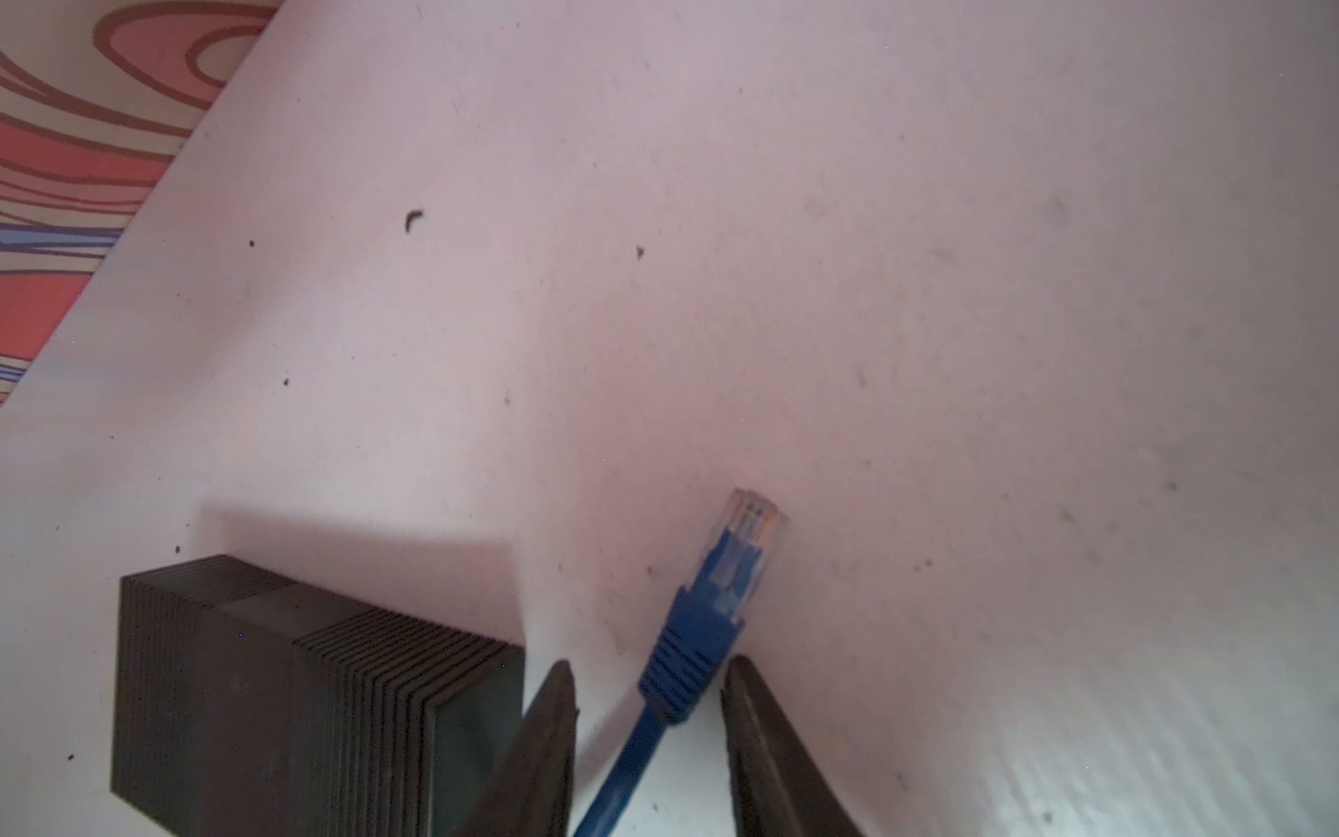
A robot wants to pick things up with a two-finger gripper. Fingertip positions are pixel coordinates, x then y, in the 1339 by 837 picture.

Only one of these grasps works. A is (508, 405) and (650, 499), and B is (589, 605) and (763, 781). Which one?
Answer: B

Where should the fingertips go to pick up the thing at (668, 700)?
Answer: [[625, 596], [775, 707]]

